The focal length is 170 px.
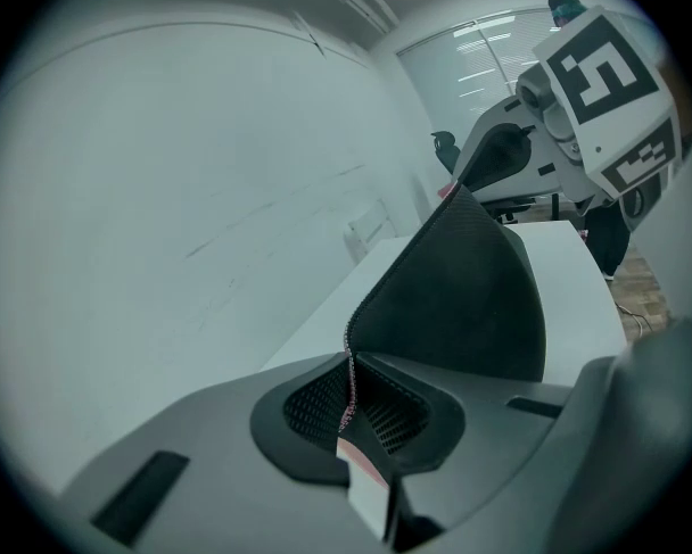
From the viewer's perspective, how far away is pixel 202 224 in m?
0.373

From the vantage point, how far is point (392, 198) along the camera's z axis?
44.22 inches

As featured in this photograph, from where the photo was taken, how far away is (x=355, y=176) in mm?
831

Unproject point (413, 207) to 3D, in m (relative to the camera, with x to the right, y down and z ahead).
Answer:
(0.616, -0.631, 1.430)

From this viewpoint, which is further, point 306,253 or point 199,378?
point 306,253

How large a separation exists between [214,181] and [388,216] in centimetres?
88.1

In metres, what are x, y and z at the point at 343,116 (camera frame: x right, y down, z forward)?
(-0.018, -0.933, 0.772)

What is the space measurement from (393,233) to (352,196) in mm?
362

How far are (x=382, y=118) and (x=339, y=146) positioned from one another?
2.773ft

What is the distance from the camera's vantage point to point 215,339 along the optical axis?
397 millimetres

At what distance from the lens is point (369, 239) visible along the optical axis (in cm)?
82.7

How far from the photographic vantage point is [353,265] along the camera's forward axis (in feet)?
2.626

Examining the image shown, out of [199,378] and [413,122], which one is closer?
[199,378]

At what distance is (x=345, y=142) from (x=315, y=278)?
75.2cm

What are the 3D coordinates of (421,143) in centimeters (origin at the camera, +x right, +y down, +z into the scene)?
(99.2, -174.4, 178.7)

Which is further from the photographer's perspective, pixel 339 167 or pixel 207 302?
pixel 339 167

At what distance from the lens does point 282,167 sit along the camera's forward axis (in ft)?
1.773

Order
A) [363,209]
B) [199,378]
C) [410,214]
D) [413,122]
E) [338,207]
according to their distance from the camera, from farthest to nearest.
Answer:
[413,122] > [410,214] > [363,209] > [338,207] > [199,378]

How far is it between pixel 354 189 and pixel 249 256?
2.044 feet

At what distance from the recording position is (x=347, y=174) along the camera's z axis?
2.591ft

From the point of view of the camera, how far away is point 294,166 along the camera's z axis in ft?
1.884

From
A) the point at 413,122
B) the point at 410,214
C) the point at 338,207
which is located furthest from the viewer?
the point at 413,122

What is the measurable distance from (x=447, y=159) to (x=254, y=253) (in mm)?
1592
